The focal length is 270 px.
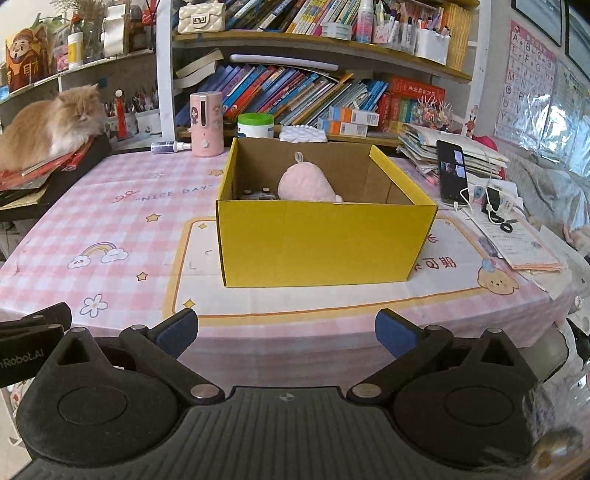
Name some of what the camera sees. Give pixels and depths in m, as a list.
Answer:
- open yellow cardboard box (325, 240): 0.288 m
- pink plush toy (306, 185): 0.396 m
- pink checked tablecloth (111, 222): 0.416 m
- pink dispenser (207, 124): 0.606 m
- phone (452, 177): 0.538 m

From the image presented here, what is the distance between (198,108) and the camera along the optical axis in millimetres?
579

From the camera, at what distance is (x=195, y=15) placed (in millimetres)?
493

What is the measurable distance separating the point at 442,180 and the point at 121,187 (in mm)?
715

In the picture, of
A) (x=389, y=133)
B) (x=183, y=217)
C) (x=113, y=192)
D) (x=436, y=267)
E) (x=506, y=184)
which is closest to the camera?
(x=436, y=267)

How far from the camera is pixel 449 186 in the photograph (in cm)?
53.4

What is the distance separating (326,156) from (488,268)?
1.126 ft

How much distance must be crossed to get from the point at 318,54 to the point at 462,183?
0.563m

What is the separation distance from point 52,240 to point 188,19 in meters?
0.613

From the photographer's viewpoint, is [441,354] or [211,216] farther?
[211,216]

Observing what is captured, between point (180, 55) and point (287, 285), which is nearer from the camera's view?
point (287, 285)

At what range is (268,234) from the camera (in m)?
0.278

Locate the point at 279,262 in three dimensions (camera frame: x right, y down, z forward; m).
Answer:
(-0.005, 0.018, 0.303)

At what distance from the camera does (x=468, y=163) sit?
1.865ft

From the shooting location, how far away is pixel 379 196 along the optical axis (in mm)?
424

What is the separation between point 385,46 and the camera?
0.583 m

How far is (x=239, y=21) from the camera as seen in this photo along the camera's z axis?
561mm

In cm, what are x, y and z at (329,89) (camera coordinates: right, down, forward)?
(13.5, -46.6, 72.4)
